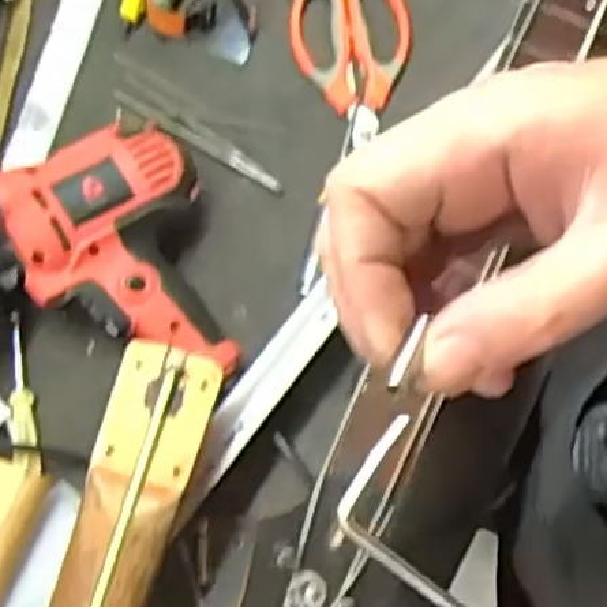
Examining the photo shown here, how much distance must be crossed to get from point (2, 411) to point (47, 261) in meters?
0.103

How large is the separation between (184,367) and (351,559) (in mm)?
140

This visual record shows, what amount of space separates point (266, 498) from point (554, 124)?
384mm

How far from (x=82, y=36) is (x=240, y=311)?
27.64 inches

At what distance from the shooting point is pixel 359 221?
0.838ft

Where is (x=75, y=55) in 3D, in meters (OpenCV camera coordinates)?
(-0.298, -0.323, 1.208)

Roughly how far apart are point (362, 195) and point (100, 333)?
15.00 inches

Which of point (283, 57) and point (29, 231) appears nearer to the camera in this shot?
point (29, 231)

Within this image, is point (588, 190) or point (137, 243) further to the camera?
point (137, 243)

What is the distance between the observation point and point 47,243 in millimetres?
557

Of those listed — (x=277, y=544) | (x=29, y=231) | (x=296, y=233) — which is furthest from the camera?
(x=296, y=233)

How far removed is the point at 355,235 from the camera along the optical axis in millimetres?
256

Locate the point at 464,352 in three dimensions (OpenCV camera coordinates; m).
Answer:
(0.043, 0.013, 0.249)

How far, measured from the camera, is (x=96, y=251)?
56.6 centimetres

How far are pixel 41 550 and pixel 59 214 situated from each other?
0.203 m

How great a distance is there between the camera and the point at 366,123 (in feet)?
2.154

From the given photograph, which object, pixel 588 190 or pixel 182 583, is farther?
pixel 182 583

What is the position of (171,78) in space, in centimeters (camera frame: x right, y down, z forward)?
(-9.4, -15.9, 66.1)

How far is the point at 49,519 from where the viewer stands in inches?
21.09

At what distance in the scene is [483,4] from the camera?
718 millimetres

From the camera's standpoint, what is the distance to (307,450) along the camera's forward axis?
0.576 metres

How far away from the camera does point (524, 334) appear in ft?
0.808

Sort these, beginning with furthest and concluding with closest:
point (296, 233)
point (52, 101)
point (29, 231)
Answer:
point (52, 101)
point (296, 233)
point (29, 231)
